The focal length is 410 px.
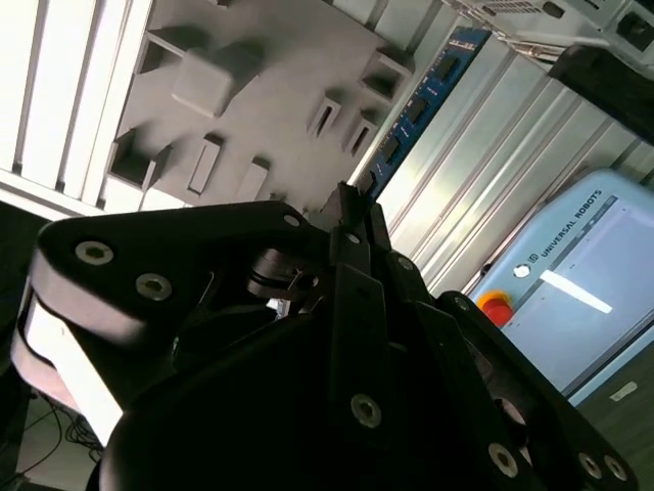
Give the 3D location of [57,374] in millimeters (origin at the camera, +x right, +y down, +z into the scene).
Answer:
(-55, 27, 82)

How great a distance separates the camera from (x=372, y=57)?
0.334 metres

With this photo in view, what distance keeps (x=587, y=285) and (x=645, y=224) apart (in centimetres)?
8.2

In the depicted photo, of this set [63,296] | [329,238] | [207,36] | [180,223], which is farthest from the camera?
[207,36]

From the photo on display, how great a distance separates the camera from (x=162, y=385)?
63 millimetres

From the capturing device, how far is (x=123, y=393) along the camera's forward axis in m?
0.066

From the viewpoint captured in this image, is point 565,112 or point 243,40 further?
point 565,112

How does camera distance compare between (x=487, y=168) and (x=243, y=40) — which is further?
(x=487, y=168)

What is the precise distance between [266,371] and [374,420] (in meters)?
0.021

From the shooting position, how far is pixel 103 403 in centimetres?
6.8

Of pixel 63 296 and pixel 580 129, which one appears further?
pixel 580 129

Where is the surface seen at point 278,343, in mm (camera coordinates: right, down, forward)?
(-9, 20, 80)

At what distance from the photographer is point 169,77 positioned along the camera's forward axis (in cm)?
34.0

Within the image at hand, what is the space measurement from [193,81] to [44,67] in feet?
0.726

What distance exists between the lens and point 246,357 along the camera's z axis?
7.3 centimetres

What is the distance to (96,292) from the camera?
6.8 cm

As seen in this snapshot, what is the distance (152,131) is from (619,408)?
2306mm

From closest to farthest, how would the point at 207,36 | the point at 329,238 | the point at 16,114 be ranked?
1. the point at 329,238
2. the point at 207,36
3. the point at 16,114

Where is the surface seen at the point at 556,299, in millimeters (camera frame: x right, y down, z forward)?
(252, 62, 438)

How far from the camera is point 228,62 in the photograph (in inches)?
9.34

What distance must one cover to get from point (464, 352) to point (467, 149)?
32.7 cm

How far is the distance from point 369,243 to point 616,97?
0.186m

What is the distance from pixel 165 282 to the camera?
7.7 centimetres
